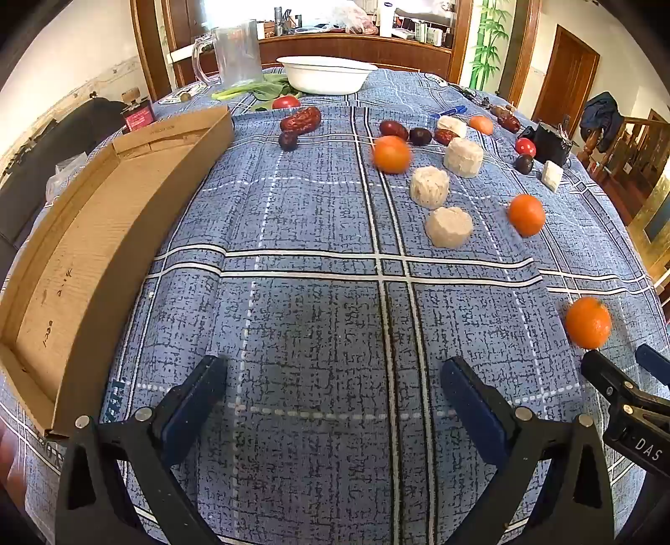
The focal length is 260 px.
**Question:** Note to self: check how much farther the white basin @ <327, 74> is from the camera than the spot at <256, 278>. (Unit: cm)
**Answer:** The white basin @ <327, 74> is 12.5 cm farther back.

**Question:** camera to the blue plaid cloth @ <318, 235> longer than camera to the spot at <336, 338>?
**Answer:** yes

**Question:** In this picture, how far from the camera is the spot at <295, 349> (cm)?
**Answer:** About 11.7 cm from the camera.

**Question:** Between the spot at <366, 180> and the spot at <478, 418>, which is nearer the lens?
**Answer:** the spot at <478, 418>

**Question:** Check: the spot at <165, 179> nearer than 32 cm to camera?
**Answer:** yes

